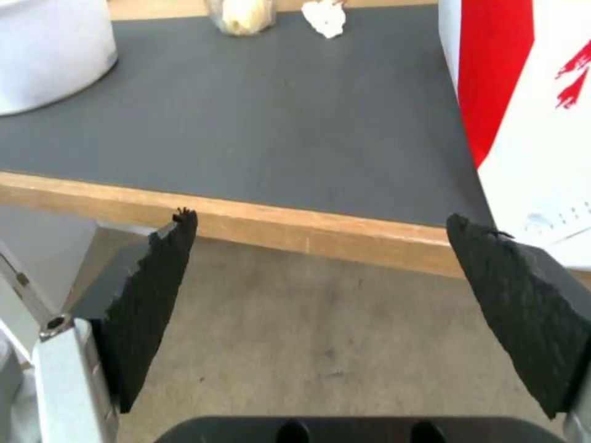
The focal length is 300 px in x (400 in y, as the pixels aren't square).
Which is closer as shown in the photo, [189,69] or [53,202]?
[53,202]

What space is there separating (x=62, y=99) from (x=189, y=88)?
16.9cm

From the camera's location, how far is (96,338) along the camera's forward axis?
0.225 feet

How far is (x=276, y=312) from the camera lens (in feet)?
3.536

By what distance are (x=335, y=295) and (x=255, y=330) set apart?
11.80 inches

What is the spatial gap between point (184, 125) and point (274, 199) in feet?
0.481

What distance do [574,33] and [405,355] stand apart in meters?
0.930

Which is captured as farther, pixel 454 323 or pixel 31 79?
pixel 454 323

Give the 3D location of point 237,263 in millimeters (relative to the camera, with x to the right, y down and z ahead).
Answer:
(-245, 127, 1220)

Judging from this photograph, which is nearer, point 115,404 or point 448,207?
point 115,404

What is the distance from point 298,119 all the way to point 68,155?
0.239 m

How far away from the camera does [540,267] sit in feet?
0.271

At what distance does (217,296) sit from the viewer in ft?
3.746

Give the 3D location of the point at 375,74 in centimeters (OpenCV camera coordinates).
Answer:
(9.0, -12.8, 34.7)

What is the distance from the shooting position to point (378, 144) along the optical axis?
0.871ft

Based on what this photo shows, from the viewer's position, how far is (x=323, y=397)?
89.2cm

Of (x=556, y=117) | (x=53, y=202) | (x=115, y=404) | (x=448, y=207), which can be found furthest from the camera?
(x=53, y=202)

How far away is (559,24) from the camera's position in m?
0.120

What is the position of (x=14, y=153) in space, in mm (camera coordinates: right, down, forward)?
(-301, -54, 316)

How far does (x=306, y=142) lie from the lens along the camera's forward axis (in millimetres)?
279

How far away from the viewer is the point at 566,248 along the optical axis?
0.504 ft

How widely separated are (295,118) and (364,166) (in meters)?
0.092

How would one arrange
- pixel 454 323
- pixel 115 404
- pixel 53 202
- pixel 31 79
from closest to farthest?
pixel 115 404 < pixel 53 202 < pixel 31 79 < pixel 454 323
